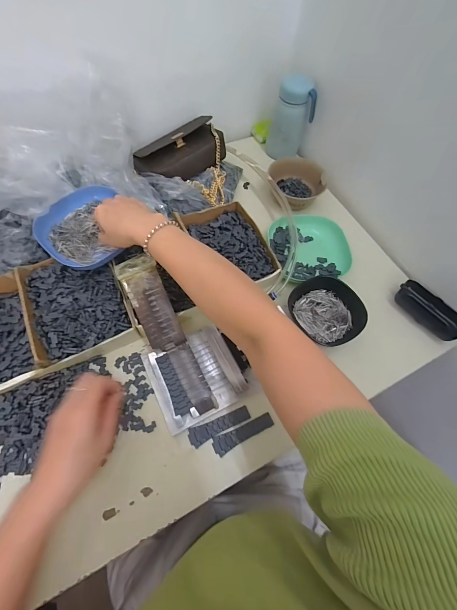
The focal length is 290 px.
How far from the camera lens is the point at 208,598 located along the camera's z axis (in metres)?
0.257

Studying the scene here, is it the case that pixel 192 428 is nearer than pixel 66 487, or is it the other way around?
pixel 66 487

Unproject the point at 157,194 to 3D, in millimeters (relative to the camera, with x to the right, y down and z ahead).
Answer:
(-131, -203, 518)

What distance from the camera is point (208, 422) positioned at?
1.286 ft

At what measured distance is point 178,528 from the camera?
0.460m

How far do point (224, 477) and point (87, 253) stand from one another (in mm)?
373

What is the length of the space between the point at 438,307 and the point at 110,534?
556 millimetres

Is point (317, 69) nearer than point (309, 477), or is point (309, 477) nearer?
point (309, 477)

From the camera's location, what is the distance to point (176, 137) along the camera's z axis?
0.517 metres

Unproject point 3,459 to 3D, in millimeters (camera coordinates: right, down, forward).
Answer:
(-277, 189, 356)

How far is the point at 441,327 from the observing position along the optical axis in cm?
45.5

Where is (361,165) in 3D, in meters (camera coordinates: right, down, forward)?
(0.250, -0.264, 0.533)

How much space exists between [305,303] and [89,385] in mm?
323

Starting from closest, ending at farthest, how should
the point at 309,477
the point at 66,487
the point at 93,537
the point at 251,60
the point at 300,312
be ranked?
the point at 309,477 → the point at 66,487 → the point at 93,537 → the point at 300,312 → the point at 251,60

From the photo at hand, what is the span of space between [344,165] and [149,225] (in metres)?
0.437

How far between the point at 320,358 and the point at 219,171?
0.423 meters

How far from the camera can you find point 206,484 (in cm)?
36.4

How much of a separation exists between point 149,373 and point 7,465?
0.636ft

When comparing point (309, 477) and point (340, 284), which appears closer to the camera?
point (309, 477)

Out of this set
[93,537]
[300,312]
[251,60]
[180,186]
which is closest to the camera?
[93,537]

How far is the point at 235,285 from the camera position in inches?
11.45

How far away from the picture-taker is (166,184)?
50.3cm

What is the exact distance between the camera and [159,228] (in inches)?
13.24
